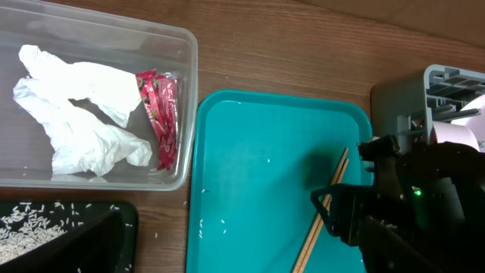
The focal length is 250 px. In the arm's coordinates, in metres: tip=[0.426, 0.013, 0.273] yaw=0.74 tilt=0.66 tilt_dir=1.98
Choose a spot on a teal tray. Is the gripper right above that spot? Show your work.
Teal tray: pixel (273, 139)
Spot straight below the gripper: (196, 190)
Offset right in the picture ≈ 0.121 m
Offset up in the picture ≈ 0.081 m
Picture right, in the arm's axes = (cos(yaw), sin(yaw)) = (cos(0.74), sin(0.74)) = (0.738, 0.674)
Picture up, in the arm's axes = (-sin(yaw), cos(yaw)) = (-0.674, 0.738)
Move = offset right × picture right + offset up × picture up = 0.121 × (0.738, 0.674) + 0.081 × (-0.674, 0.738) = (0.035, 0.141) m
Target = tip + move = (0.426, 0.013) + (0.035, 0.141) = (0.461, 0.154) m
Distance to move = √(0.035² + 0.141²) = 0.145 m
Lined up (within 0.02 m)? 0.145 ≥ 0.02, so no
